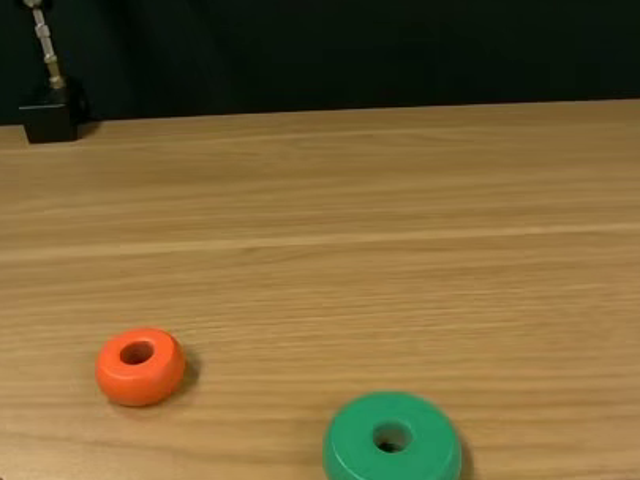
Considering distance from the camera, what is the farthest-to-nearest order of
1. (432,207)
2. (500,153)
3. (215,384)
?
1. (500,153)
2. (432,207)
3. (215,384)

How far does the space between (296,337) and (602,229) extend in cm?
23.1

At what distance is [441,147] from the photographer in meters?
0.538

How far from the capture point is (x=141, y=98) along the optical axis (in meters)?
0.727

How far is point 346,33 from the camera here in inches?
26.90

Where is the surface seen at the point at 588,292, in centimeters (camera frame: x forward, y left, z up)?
(36.3, -15.9, -3.2)

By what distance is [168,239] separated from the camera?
16.80 inches

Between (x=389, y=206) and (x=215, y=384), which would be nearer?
(x=215, y=384)

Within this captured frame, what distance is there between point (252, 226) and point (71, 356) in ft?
0.513

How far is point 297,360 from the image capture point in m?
0.321

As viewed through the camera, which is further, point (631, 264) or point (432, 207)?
point (432, 207)

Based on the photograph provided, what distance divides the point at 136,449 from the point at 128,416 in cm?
2.2

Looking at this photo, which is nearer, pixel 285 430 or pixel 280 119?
pixel 285 430

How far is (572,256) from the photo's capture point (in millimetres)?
394

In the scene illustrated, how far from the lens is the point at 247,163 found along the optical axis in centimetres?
52.1

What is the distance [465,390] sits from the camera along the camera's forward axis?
11.80 inches

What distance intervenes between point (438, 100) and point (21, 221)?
0.465 metres

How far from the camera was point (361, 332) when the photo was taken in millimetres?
339

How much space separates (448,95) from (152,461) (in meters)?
0.561

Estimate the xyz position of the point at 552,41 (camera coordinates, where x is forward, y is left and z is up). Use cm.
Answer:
(67.9, -24.9, 21.2)

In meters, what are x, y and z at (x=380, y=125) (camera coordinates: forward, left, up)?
(0.582, -0.056, 0.106)

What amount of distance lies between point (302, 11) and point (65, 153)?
11.55 inches

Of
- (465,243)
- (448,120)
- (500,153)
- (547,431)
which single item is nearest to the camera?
(547,431)
